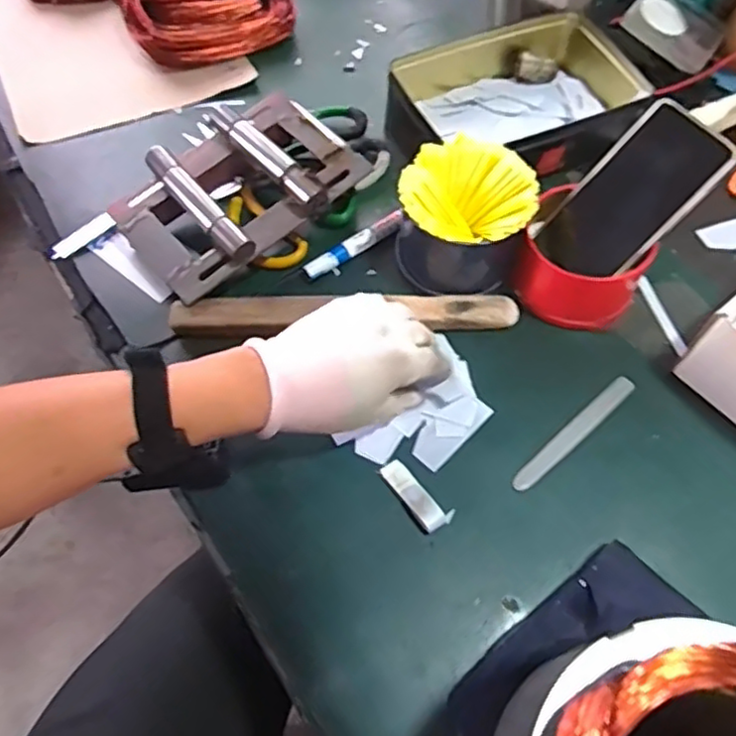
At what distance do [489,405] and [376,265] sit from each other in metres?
0.169

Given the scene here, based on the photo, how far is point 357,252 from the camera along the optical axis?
0.588 m

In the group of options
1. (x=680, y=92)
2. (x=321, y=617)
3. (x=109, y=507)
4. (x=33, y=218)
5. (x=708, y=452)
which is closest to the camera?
(x=321, y=617)

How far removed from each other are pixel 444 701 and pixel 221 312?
0.328m

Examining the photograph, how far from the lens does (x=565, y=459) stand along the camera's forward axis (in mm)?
500

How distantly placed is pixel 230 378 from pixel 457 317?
0.203 metres

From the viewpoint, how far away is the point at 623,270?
0.523 meters

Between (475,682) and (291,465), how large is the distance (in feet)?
0.640

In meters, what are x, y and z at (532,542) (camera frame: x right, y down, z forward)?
(0.118, 0.125, 0.474)

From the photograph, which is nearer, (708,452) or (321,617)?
(321,617)

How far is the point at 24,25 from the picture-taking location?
29.69 inches

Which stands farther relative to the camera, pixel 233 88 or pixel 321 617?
pixel 233 88

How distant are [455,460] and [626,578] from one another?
14.0cm

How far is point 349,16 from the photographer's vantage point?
0.776 meters

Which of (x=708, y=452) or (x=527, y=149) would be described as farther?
(x=527, y=149)

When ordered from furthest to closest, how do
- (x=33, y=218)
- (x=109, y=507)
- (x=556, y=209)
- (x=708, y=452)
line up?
1. (x=109, y=507)
2. (x=33, y=218)
3. (x=556, y=209)
4. (x=708, y=452)

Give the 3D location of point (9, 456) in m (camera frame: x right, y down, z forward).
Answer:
(-0.200, 0.049, 0.368)

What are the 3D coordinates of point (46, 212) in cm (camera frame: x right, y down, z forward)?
(-30.3, -14.6, 62.1)

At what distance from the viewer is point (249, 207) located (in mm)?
628

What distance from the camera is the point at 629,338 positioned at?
0.552 meters

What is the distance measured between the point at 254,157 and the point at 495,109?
0.804ft

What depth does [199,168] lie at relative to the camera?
1.934ft

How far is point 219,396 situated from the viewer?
0.425m
